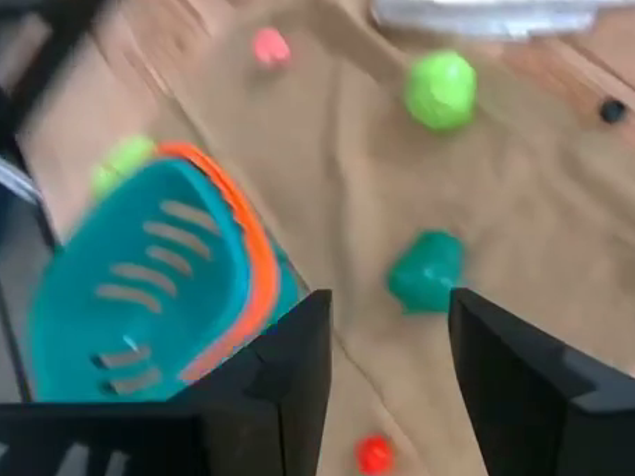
### If the green ball at (x=438, y=95) got shoved away from the small dark ball at (x=613, y=110), would it move to the right from the camera's view?
no

### Trimming the image upward from its lower edge, which of the small dark ball at (x=613, y=110) or the small red ball at (x=374, y=450) is the first to be trimmed off?
the small red ball

### Suppose each object is pasted where the other one was. Is the small red ball at (x=374, y=450) now to the left or right of the small dark ball at (x=613, y=110)?
right

